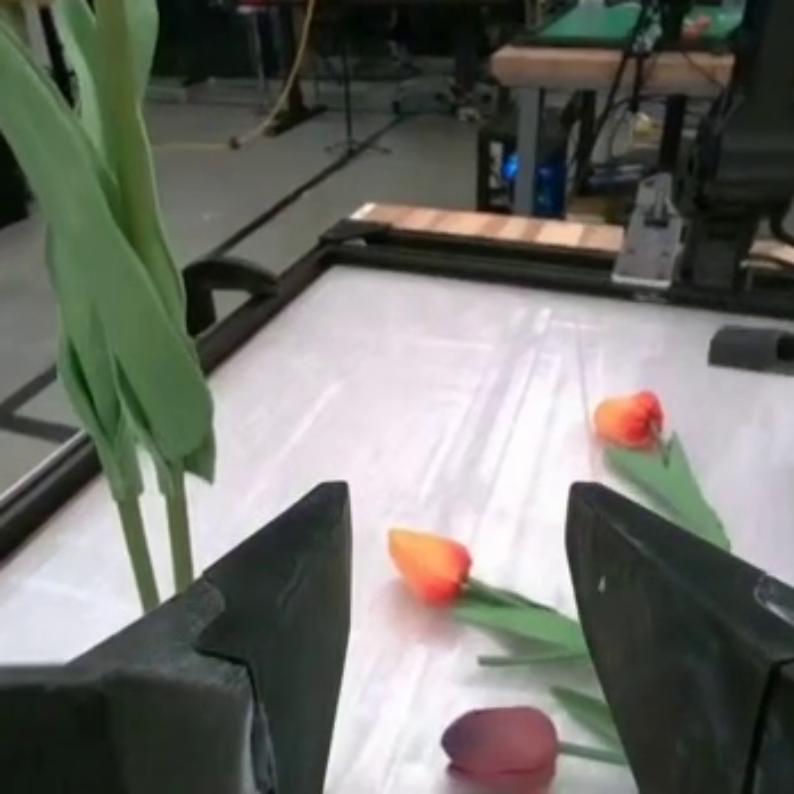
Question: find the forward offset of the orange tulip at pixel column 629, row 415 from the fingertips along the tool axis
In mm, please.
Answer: 343 mm

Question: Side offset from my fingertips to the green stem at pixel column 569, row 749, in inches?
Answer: 2.5 in to the right

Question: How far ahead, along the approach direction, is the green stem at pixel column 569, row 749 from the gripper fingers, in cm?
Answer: 14.1 cm

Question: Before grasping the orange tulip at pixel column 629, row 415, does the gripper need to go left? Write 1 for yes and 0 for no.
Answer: 0

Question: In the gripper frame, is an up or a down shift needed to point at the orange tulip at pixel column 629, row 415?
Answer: down

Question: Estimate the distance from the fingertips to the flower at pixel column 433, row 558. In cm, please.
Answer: 26.5 cm

